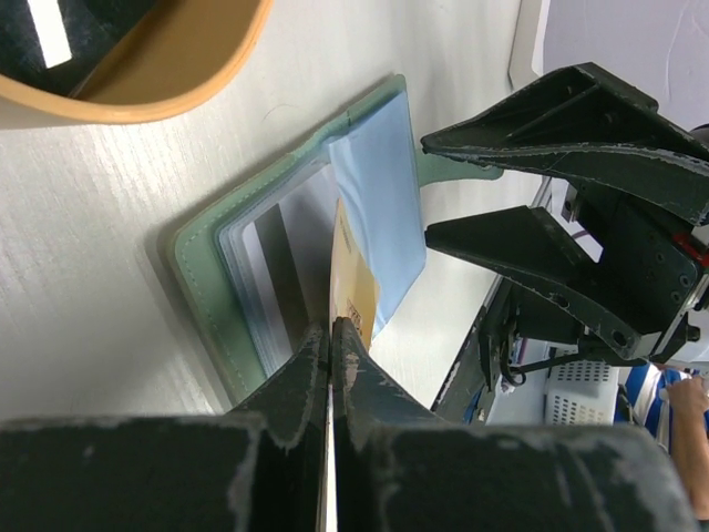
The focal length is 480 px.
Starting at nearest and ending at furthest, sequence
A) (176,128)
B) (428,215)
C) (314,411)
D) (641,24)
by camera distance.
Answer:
(314,411)
(176,128)
(428,215)
(641,24)

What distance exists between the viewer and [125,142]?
0.110 meters

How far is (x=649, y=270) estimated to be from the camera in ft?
0.712

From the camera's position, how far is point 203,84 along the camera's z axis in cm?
7.4

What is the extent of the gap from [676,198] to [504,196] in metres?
0.290

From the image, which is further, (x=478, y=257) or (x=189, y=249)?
(x=478, y=257)

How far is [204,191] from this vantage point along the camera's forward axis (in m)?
0.133

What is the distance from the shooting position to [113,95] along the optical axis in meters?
0.084

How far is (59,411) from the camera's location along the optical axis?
3.97 inches

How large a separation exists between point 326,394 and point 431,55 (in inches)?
9.19

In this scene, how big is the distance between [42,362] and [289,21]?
0.416ft

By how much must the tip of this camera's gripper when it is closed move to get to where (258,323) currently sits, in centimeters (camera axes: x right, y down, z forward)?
(-2.3, -0.1, 0.1)

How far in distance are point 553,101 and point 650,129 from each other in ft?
0.176

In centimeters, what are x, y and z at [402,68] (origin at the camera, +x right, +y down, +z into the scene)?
(2.4, -9.8, 23.9)

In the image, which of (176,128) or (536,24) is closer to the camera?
(176,128)

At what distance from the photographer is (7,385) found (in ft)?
0.299

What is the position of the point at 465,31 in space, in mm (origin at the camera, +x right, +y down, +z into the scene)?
(73, -155, 318)

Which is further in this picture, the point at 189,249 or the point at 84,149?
the point at 189,249

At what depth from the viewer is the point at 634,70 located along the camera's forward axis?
605 mm

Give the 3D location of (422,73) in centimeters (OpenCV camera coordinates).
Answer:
(3.7, -10.5, 26.2)

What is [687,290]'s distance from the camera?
0.657 feet

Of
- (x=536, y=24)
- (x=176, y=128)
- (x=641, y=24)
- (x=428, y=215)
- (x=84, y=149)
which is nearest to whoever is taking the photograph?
(x=84, y=149)

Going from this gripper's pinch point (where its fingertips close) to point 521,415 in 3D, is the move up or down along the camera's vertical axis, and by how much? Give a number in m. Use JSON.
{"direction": "down", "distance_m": 0.184}

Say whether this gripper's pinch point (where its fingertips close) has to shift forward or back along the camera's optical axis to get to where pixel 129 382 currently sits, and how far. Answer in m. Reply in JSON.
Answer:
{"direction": "back", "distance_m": 0.033}

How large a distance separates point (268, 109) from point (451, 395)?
27.2cm

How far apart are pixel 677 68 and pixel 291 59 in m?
0.613

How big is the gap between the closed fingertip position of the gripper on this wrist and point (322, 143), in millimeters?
72
